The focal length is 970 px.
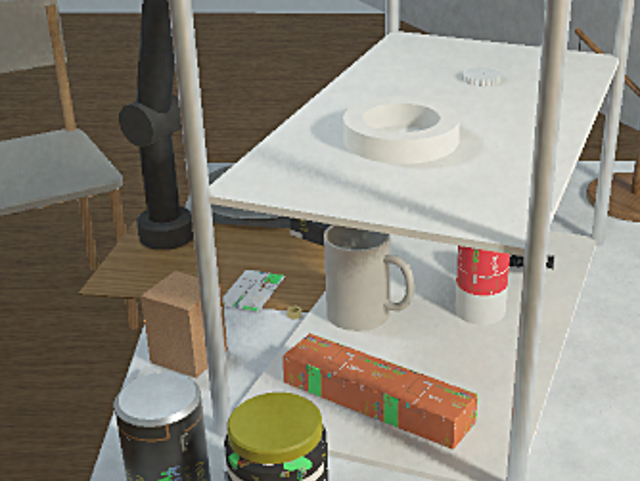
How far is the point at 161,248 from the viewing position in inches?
51.23

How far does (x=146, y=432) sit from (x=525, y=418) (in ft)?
1.060

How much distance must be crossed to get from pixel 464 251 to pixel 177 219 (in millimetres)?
419

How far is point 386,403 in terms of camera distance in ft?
3.137

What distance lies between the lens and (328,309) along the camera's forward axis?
3.702 feet

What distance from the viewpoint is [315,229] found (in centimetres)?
129.8

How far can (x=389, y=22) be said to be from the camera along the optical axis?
4.119ft

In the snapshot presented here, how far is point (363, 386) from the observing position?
966 mm

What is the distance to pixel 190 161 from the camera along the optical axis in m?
0.831

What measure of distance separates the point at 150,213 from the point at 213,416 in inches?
16.13

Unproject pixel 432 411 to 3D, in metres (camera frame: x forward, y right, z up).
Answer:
(0.926, 0.108, -0.165)

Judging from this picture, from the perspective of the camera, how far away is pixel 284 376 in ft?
3.377

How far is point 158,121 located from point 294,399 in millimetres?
507

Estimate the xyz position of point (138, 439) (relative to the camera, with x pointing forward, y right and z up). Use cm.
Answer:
(83.9, -15.3, -17.0)
